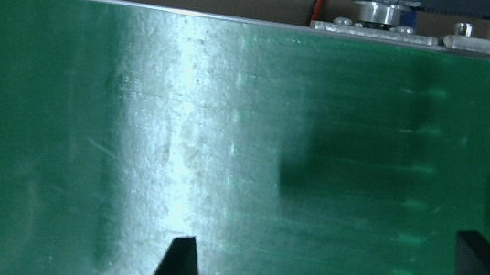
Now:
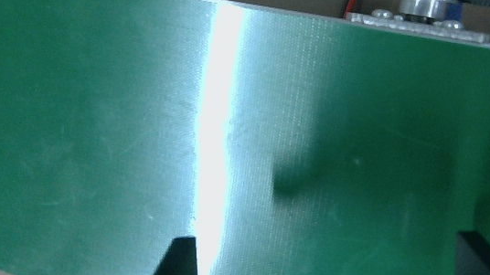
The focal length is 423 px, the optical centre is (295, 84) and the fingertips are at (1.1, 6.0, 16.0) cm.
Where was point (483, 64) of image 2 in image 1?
[433, 64]
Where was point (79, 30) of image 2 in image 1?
[55, 42]
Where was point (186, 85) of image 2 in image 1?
[165, 93]
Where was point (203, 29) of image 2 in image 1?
[180, 40]
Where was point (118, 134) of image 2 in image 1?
[96, 140]
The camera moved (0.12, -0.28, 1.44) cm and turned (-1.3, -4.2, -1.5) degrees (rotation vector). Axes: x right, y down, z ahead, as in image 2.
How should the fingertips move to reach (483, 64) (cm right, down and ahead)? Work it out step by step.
Same point in image 1: (433, 64)
Lens distortion: small
Without the rotation = (433, 64) rotated by (1.3, 4.2, 1.5) degrees = (469, 58)
Shift in x = 469 - 483 = -14 px
Pixels from centre = 469 - 295 = 174 px
Depth = (focal length * move right - pixels from centre * move ahead) / shift = (423 * 0.12 - 174 * 1.44) / (-14) = (50.76 - 250.56) / (-14) = -199.8 / (-14) = 14.3 cm
Right of the camera = (x - centre x) * depth / focal length = (483 - 295) * 14.3 / 423 = 6.4 cm
Down from the camera = (y - centre y) * depth / focal length = (64 - 84) * 14.3 / 423 = -0.7 cm
Offset = (right, down, depth) - fingertips = (6.4, -0.7, 14.3) - (1.1, 6.0, 16.0) = (5.3, -6.7, -1.7) cm
Between the fingers? no
